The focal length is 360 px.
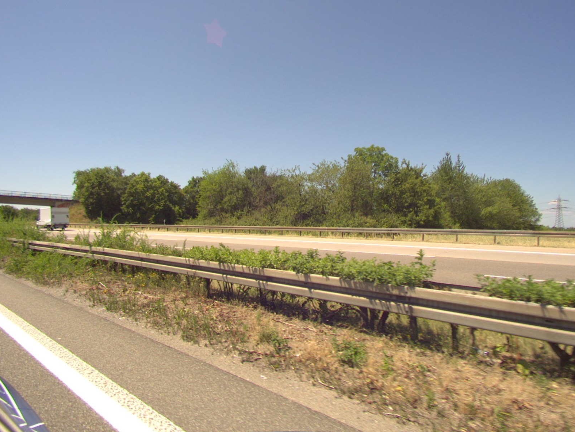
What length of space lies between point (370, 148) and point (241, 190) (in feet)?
61.6

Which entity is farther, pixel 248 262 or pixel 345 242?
pixel 345 242

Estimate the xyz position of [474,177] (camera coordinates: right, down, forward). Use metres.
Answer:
(36.29, -7.28, 68.84)

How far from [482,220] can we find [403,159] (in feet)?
96.3

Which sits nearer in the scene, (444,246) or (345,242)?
(444,246)

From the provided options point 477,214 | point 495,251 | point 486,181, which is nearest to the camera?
point 495,251

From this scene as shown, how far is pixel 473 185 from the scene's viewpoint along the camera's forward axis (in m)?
64.3

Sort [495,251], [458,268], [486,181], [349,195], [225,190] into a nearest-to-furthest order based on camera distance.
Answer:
[458,268]
[495,251]
[349,195]
[225,190]
[486,181]

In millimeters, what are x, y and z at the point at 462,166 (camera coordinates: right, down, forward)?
(32227, -8826, 65541)

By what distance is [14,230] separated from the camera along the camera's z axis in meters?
15.3

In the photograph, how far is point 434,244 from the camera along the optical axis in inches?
773

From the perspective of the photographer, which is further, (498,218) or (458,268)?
(498,218)

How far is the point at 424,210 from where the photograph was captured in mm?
45491

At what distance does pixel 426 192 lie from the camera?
48.9m

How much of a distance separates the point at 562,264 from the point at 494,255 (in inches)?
105

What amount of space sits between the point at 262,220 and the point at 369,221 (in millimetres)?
13218

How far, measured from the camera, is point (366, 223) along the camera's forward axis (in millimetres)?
38690

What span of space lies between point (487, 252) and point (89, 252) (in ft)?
47.3

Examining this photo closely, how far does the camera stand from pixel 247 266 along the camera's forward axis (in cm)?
1179

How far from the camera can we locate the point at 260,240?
25296mm

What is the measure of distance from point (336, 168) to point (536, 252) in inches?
1091

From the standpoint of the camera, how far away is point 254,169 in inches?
2588

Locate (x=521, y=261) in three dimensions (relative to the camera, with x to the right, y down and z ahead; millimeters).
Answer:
(7742, 1474, 11749)
